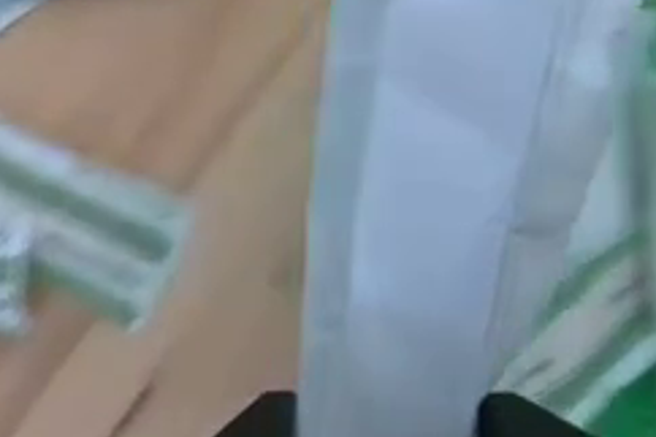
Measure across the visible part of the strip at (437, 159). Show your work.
Physical span ≈ 3.2 cm
Endpoints: (319, 132), (585, 194)
Span in pixels = √((585 − 319)² + (194 − 132)²) = 273 px
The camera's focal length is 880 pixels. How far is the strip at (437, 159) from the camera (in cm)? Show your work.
Depth = focal length × physical span ÷ span in pixels = 880 × 3.2 ÷ 273 = 10.3 cm
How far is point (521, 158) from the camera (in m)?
0.097
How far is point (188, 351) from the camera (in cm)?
22.8
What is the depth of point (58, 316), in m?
0.227
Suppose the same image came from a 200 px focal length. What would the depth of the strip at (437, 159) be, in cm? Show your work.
Depth = focal length × physical span ÷ span in pixels = 200 × 3.2 ÷ 273 = 2.3 cm
